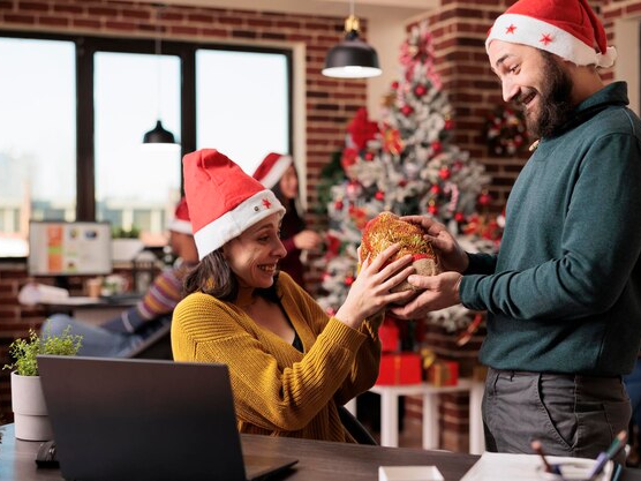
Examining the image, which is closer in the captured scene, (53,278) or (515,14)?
(515,14)

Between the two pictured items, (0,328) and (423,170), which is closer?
(423,170)

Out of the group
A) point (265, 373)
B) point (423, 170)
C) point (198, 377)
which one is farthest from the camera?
point (423, 170)

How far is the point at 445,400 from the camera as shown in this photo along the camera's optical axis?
6.01 metres

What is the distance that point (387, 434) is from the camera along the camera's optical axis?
504 centimetres

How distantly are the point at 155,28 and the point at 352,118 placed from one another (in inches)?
65.8

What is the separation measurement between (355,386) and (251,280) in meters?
0.35

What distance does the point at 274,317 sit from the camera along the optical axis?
239cm

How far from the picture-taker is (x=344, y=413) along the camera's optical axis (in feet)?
7.61

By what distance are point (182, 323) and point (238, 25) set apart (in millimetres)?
5968

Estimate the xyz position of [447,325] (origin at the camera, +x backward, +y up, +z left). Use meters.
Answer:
(-5.44, -0.46, -0.69)

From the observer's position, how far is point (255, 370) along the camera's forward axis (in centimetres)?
203

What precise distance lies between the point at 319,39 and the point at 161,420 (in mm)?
6633

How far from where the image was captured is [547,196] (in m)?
2.07

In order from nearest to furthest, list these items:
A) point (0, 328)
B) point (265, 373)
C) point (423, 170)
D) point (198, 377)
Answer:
1. point (198, 377)
2. point (265, 373)
3. point (423, 170)
4. point (0, 328)

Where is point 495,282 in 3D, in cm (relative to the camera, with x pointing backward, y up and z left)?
(-207, -9, -36)

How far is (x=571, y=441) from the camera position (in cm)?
208

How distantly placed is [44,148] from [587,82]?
5971 mm

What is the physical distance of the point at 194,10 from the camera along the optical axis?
7646 mm

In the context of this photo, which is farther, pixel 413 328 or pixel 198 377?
pixel 413 328

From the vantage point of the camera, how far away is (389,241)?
218 centimetres

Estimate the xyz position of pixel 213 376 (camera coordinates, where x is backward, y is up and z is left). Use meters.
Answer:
(-1.52, -0.21, 0.16)

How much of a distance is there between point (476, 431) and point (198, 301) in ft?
11.0
